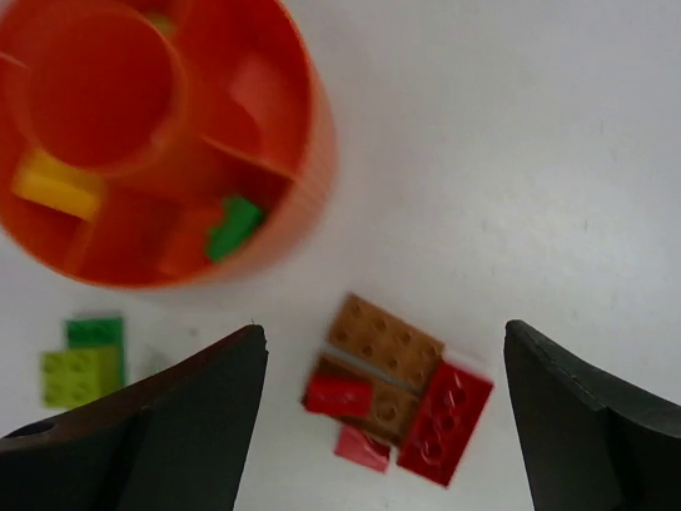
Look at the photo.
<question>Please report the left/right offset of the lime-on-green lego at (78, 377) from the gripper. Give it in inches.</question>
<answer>6.8 inches left</answer>
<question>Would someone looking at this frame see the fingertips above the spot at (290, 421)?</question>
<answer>yes</answer>
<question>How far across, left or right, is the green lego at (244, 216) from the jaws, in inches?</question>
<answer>2.6 inches left</answer>
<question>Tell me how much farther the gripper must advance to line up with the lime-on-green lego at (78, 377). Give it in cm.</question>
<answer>4.7 centimetres</answer>
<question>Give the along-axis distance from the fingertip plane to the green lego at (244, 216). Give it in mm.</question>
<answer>81 millimetres</answer>
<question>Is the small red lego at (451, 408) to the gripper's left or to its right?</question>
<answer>right</answer>
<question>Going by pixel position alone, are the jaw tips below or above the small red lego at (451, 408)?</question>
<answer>above</answer>
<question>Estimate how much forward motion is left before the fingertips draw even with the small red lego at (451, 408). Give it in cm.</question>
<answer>3.6 centimetres</answer>
